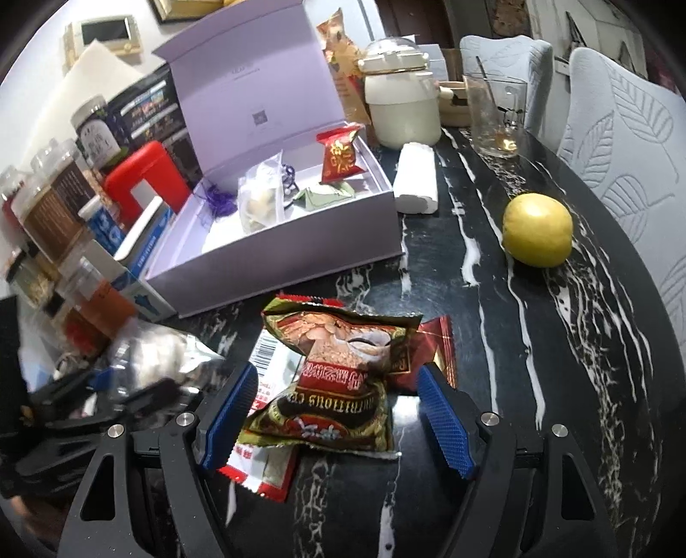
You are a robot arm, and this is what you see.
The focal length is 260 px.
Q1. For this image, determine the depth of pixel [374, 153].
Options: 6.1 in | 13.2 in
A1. 13.2 in

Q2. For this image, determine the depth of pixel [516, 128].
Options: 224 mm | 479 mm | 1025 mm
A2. 224 mm

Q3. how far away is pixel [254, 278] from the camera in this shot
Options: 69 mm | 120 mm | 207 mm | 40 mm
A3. 207 mm

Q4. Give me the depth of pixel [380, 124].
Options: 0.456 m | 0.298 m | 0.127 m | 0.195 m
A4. 0.298 m

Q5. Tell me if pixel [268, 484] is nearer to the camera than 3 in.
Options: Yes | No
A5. No

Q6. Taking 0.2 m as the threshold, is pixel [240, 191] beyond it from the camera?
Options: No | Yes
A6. Yes

